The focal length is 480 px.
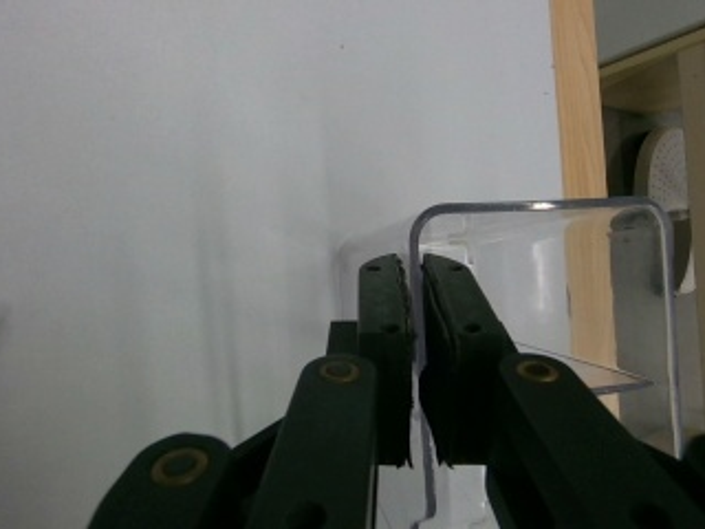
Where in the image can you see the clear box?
(547,214)

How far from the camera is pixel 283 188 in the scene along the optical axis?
0.18 metres

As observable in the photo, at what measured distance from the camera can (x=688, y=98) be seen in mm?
1107

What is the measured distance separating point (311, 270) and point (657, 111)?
1859 millimetres

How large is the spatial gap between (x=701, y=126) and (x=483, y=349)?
1.34 meters

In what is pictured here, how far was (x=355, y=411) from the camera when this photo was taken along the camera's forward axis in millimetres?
61

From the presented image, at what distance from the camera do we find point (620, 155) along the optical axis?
156.3 cm

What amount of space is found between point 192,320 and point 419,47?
0.16 m

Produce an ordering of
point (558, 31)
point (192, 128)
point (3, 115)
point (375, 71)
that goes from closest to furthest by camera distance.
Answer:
1. point (3, 115)
2. point (192, 128)
3. point (375, 71)
4. point (558, 31)

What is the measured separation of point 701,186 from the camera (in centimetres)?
110.5

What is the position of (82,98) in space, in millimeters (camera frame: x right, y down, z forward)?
(-80, -49, 144)

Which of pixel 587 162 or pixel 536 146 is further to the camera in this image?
pixel 587 162

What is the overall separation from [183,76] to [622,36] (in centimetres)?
138.3

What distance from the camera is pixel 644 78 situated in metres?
1.29

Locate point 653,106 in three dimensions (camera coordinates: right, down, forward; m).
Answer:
(1.005, -0.527, 1.553)

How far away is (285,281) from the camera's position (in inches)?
7.08

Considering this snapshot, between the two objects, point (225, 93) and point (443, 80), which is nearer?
point (225, 93)

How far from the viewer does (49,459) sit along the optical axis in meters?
0.14
